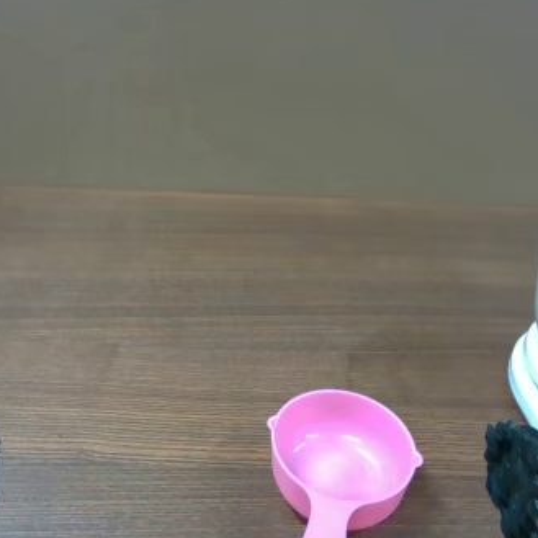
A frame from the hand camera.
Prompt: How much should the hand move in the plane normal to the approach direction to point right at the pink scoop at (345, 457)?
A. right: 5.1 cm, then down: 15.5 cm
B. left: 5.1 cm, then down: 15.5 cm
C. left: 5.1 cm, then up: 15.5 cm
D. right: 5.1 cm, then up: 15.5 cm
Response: A. right: 5.1 cm, then down: 15.5 cm

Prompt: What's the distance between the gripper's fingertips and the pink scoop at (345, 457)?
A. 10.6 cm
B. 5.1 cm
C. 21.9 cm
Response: C. 21.9 cm

